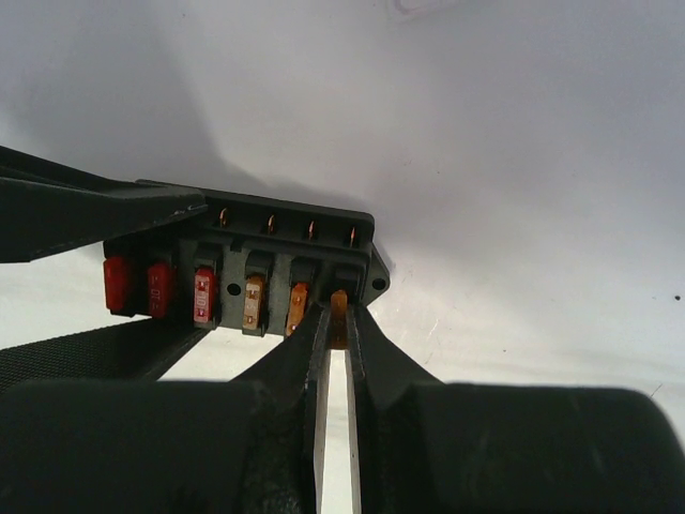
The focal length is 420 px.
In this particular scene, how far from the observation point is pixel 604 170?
0.484 ft

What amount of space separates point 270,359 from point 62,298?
15.0cm

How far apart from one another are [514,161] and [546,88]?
0.03m

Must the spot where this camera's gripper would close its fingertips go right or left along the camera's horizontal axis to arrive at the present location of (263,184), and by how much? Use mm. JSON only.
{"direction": "left", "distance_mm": 25}

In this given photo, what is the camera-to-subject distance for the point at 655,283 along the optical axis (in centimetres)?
16.6

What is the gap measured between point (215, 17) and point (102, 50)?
42 mm

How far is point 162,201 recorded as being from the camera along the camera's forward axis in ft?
0.43

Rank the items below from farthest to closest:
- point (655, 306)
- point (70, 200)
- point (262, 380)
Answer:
point (655, 306), point (70, 200), point (262, 380)

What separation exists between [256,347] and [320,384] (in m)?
0.13

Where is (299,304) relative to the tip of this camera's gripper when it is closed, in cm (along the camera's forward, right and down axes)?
(0.3, -1.1, -0.2)

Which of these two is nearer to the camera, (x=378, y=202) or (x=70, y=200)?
(x=70, y=200)

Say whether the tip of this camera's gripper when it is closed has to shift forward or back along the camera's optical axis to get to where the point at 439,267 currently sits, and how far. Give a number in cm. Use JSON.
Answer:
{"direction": "forward", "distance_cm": 2.0}

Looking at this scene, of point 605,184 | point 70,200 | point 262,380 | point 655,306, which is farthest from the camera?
point 655,306

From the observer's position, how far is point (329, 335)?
10.7 centimetres

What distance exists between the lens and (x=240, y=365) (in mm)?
200

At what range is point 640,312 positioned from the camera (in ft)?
0.57

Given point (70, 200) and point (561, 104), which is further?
point (561, 104)

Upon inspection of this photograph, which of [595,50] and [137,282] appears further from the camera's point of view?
[137,282]

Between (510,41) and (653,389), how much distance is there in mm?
167

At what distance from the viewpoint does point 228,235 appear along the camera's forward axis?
0.15 meters

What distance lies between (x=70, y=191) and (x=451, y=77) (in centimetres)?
11.8

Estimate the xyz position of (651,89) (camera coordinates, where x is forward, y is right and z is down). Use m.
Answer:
(0.135, 0.099, -0.055)

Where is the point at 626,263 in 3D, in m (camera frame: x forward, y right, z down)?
(0.163, 0.110, 0.002)

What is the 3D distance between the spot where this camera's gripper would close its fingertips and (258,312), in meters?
0.03

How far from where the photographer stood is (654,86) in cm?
13.5

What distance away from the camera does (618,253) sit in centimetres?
16.1

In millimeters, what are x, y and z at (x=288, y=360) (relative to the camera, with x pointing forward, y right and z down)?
(90, -12, 21)
